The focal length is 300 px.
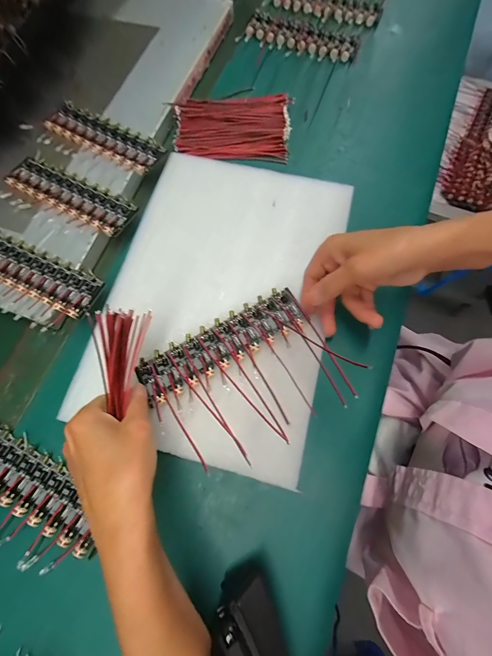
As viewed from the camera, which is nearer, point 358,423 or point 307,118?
point 358,423

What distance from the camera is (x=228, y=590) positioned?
21.8cm

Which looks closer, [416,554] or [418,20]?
[416,554]

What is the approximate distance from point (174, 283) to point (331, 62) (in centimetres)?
37.8

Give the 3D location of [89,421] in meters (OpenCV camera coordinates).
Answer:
(-0.106, 0.063, 0.200)

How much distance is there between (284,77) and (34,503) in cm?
55.5

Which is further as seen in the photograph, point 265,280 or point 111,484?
point 265,280

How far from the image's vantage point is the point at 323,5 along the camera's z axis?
441 mm

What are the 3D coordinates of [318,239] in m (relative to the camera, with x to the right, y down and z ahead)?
(0.076, -0.092, 0.309)

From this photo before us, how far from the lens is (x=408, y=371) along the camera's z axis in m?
0.370

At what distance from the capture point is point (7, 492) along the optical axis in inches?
9.91

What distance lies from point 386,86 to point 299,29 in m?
0.153

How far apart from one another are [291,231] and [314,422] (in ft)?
0.633

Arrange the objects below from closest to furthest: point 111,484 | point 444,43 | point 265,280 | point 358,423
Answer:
point 111,484 < point 358,423 < point 265,280 < point 444,43

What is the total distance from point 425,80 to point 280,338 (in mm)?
434

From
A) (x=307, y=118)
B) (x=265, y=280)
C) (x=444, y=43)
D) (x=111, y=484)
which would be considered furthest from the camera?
(x=444, y=43)

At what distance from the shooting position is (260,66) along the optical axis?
40.7 cm

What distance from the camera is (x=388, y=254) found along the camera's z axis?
8.66 inches

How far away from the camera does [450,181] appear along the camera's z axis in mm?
622

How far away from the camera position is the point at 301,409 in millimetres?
255

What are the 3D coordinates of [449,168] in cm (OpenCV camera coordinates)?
(43.3, -33.8, 62.9)

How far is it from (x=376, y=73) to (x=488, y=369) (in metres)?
0.429

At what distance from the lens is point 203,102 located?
0.380 m
